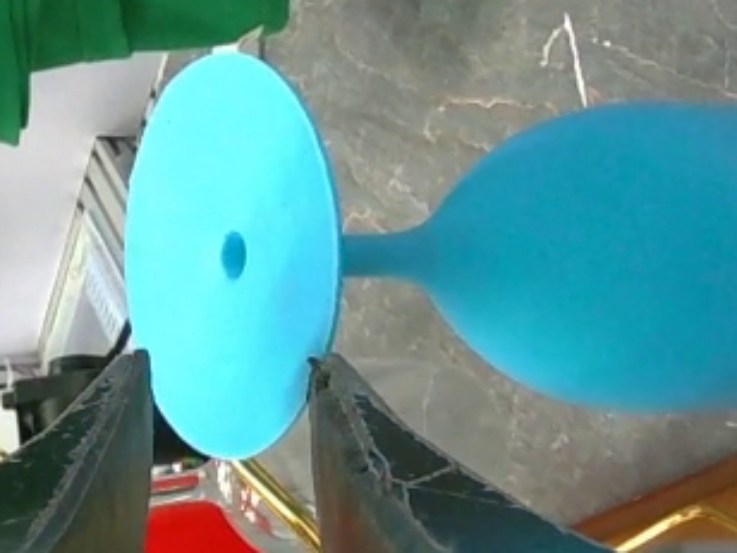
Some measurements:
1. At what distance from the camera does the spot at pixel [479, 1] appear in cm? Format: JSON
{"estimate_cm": 47.5}
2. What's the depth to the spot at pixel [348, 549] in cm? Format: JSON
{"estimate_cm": 9.7}
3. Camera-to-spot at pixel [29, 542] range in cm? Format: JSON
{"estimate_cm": 7.4}
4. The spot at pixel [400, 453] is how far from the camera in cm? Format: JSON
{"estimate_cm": 10.2}
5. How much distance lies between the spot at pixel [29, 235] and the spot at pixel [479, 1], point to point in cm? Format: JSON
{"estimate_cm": 56.4}
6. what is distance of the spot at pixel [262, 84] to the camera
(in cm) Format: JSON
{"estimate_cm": 16.0}
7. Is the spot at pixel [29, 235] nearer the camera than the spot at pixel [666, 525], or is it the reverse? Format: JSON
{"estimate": "spot at pixel [666, 525]"}
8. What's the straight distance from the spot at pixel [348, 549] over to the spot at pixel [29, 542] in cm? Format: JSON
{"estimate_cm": 3.5}
